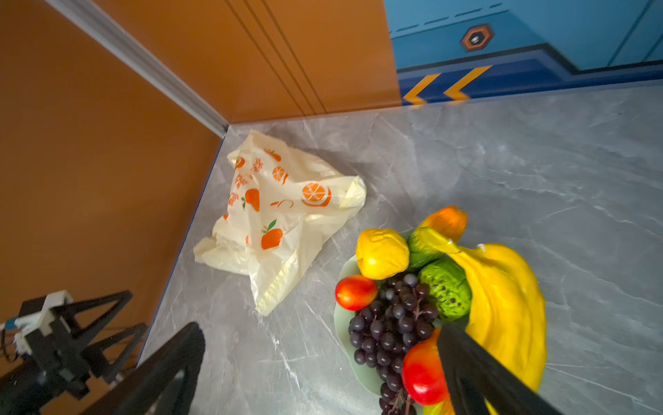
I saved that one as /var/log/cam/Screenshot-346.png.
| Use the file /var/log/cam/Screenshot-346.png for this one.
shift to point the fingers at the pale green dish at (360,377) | right 2.2 in and down 10.6 in |
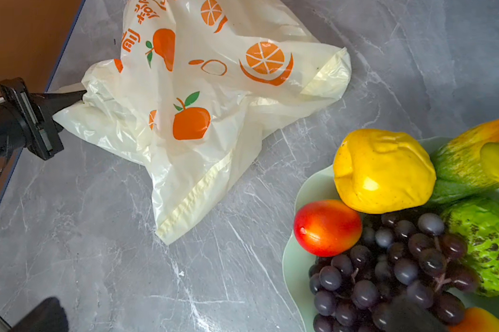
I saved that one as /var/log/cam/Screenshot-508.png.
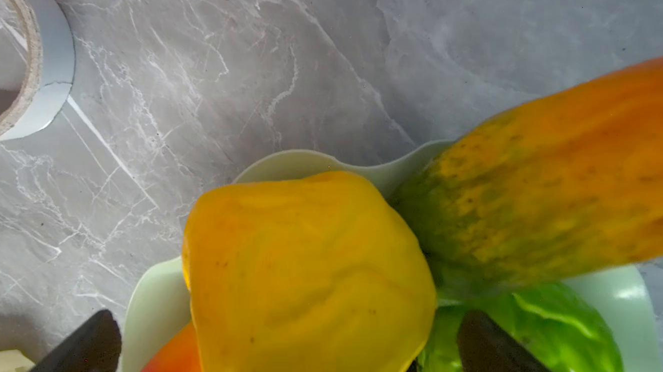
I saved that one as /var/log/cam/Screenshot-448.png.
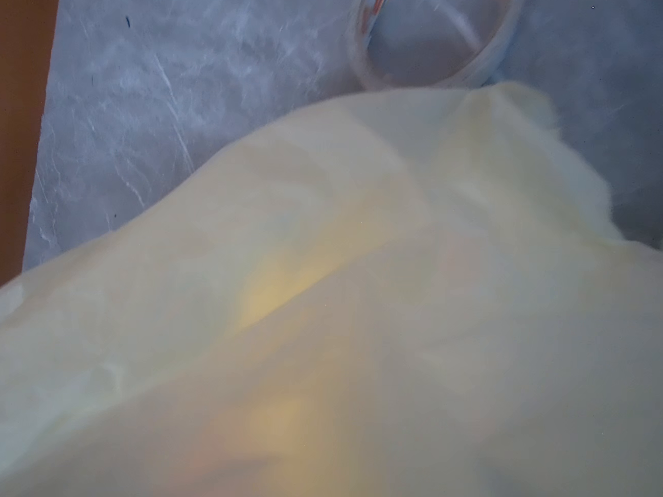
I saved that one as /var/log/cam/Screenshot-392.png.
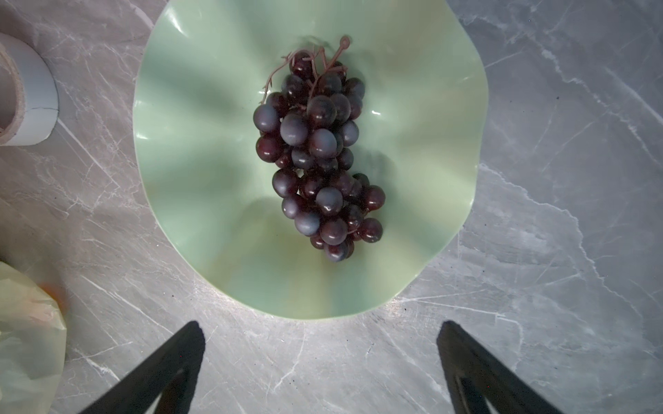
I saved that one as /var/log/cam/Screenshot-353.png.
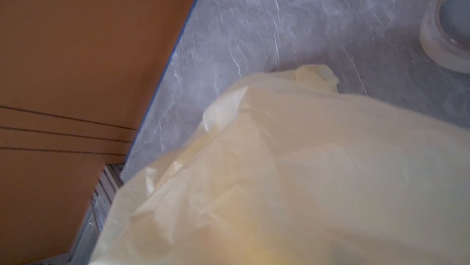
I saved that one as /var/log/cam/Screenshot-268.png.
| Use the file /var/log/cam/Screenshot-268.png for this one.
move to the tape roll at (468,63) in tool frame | right 7.7 in, up 2.6 in and forward 4.4 in |
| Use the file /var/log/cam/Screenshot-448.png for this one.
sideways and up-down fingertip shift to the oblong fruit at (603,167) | right 2.7 in and up 2.0 in |
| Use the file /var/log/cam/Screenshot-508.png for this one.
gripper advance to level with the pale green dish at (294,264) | 6.6 in |
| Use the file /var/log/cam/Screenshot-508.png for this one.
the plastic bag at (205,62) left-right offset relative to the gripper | left 1.0 in |
